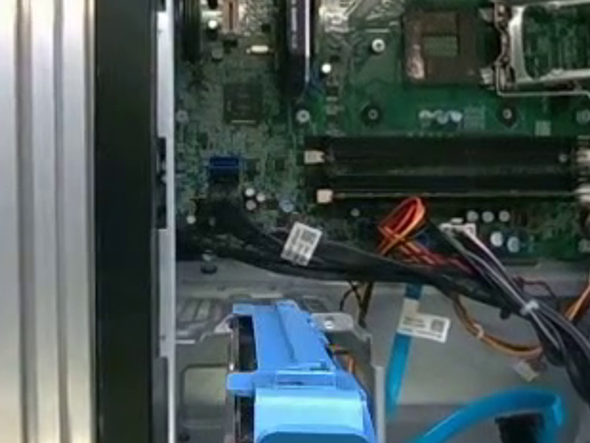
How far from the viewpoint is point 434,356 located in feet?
1.449

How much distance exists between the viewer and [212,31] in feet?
1.340

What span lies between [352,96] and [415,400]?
17.6 cm

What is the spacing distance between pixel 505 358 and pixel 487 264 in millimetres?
96

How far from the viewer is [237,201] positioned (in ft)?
1.347

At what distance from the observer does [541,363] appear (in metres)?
0.441

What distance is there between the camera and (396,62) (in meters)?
0.421

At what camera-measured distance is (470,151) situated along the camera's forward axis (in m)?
0.417

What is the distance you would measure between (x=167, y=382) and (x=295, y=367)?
129 millimetres

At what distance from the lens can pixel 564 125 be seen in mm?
429

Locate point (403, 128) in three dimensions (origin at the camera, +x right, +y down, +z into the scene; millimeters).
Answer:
(59, -51, 422)

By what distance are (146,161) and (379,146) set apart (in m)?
0.185

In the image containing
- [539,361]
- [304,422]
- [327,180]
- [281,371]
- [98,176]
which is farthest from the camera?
[539,361]

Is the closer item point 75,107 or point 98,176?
point 98,176

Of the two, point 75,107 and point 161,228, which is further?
point 75,107

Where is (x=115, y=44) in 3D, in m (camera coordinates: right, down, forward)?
(-0.061, -0.060, 0.253)

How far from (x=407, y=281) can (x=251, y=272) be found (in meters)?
0.103

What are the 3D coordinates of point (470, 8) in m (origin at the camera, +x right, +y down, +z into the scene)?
(0.097, -0.118, 0.424)

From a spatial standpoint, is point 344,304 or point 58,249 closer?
point 344,304

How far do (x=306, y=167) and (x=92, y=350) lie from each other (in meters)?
0.183

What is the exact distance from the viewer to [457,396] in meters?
0.443

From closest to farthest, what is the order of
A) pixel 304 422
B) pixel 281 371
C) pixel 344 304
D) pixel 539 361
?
pixel 304 422 → pixel 281 371 → pixel 344 304 → pixel 539 361

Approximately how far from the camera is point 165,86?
26.1 cm
